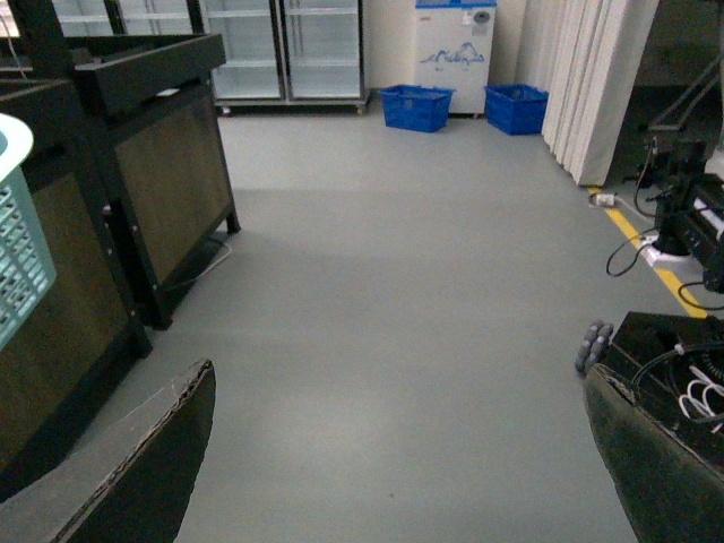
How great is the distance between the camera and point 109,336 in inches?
39.48

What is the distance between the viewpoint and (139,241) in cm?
108.3

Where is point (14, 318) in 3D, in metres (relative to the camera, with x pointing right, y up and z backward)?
(-0.364, -0.043, -0.466)

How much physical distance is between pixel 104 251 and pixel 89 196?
0.124 meters

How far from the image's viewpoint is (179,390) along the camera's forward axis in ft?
0.277

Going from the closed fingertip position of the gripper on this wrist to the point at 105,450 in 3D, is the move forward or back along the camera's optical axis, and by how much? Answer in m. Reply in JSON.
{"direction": "back", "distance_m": 0.030}

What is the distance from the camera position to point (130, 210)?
1045mm

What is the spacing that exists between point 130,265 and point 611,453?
117.6 centimetres

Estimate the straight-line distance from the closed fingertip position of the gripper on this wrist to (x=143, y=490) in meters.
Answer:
0.053

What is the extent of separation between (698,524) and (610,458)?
0.020 metres

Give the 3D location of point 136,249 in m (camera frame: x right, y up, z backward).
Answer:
(-0.540, 0.066, -1.071)

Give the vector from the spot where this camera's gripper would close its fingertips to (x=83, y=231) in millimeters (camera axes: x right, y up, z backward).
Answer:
(-581, 116, -817)

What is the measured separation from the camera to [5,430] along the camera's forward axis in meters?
0.714

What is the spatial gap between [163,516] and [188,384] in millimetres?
23

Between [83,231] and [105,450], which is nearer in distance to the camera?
[105,450]

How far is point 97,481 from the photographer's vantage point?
0.064 metres

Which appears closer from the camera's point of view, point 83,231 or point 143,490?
point 143,490

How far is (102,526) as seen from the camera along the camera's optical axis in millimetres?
63

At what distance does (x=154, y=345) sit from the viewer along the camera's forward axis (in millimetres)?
1198

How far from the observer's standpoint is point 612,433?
0.291 ft

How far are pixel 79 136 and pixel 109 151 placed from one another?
0.082 m

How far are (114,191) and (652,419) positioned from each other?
1.116 meters

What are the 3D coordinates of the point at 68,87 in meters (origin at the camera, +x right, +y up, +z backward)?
(-0.569, 0.367, -0.863)
